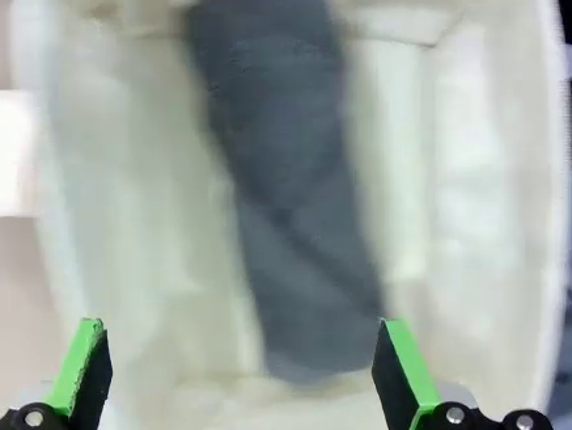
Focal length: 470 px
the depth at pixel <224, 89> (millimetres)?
208 mm

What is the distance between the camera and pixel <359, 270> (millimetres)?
237 mm

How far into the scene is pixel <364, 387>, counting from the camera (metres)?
0.303 m

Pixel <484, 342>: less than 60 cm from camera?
yes

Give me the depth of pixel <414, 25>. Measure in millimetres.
253 mm

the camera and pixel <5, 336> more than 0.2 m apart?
yes

